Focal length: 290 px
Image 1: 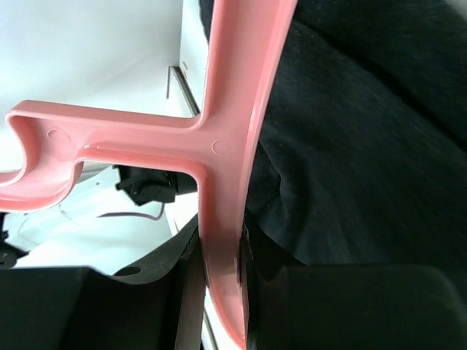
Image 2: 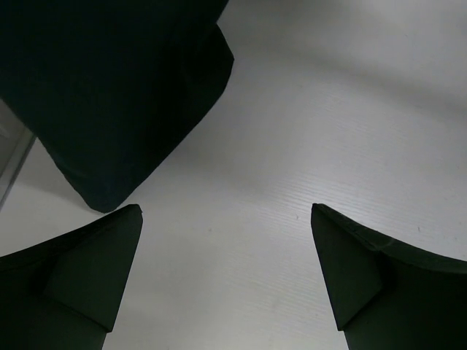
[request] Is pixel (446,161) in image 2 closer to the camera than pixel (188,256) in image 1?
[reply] No.
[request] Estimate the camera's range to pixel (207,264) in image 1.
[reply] 4.4 inches.
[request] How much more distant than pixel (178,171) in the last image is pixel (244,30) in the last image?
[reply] 1.8 inches.
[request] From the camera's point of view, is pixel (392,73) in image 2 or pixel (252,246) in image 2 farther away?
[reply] Pixel (392,73) in image 2.
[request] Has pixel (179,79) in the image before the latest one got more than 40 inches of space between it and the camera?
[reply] No.
